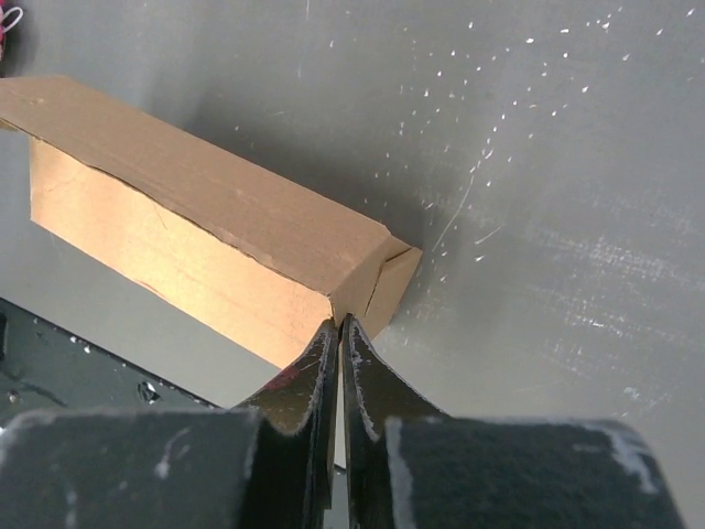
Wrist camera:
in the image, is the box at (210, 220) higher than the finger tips Yes.
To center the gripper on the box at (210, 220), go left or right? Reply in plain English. In the photo, the box at (210, 220) is found to the left of the gripper.
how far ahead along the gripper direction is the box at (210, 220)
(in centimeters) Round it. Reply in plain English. Only counting the approach direction, the box at (210, 220) is forward of the fingertip plane by 4 centimeters.
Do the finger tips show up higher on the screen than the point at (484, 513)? Yes.
